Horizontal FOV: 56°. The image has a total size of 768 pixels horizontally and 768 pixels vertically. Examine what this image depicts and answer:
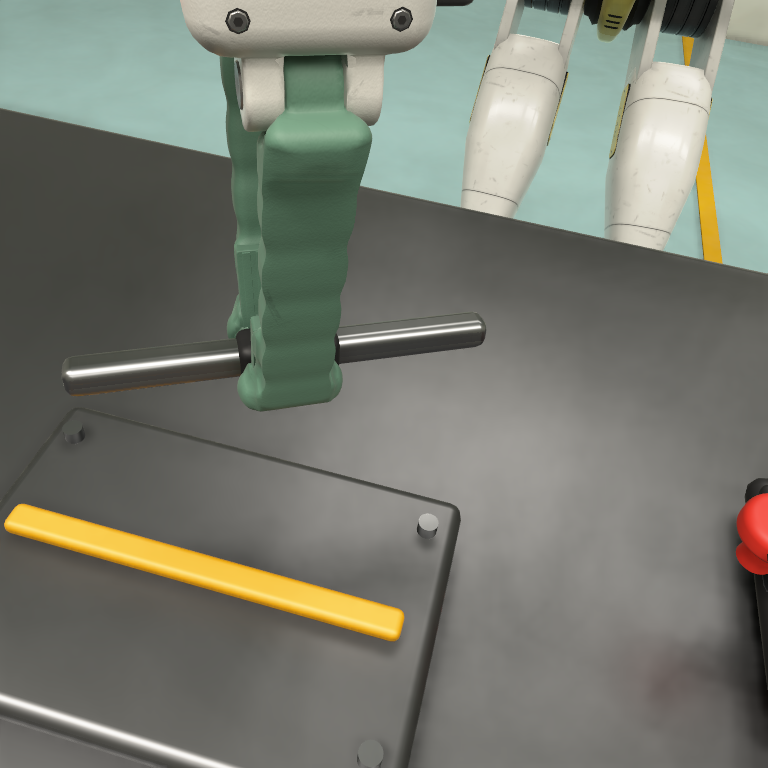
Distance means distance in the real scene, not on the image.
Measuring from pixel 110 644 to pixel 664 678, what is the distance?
0.684ft

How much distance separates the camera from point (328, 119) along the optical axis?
14.6 centimetres

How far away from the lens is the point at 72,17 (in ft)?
8.990

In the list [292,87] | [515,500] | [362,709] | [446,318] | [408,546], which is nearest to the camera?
[292,87]

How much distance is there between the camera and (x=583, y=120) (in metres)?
2.520

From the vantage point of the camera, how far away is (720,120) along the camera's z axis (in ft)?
8.588

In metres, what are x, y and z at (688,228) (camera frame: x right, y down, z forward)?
(0.878, -0.448, 2.099)

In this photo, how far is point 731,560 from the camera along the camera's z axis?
1.066 feet

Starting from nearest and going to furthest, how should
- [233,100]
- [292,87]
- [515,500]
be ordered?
[292,87]
[233,100]
[515,500]

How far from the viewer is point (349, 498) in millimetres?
304

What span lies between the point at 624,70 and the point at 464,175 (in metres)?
2.290

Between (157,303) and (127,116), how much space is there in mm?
2120

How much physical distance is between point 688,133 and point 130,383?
2.779ft

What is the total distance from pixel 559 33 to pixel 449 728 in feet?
10.847

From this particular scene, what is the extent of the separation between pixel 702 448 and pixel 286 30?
0.314 m

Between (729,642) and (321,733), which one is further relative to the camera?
(729,642)

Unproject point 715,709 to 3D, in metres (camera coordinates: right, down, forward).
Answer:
(0.127, 0.124, 0.278)

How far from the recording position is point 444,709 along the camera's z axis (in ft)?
0.882

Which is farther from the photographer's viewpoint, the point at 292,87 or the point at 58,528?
the point at 58,528

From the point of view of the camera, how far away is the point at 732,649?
0.295m

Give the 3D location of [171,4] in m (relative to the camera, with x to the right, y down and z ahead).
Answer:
(-0.850, -1.518, 2.912)

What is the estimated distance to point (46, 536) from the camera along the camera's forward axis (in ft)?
0.897

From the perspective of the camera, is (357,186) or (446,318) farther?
(446,318)
